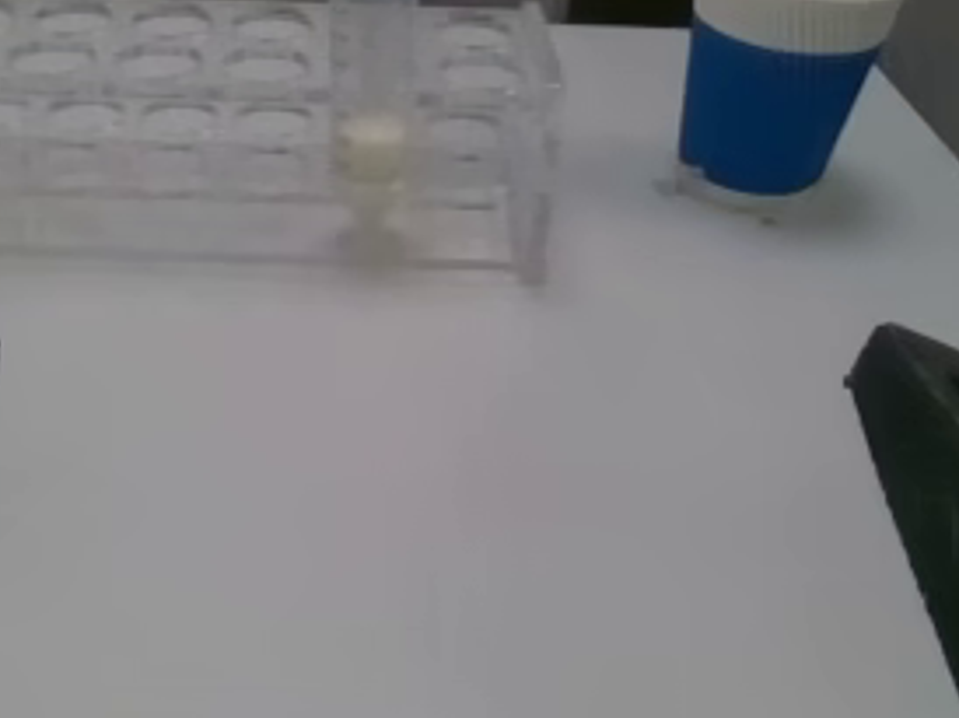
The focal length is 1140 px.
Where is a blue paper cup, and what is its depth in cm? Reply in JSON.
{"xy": [799, 8], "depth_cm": 39.5}
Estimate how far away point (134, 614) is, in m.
0.293
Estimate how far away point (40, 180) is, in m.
0.413
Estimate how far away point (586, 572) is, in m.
0.307
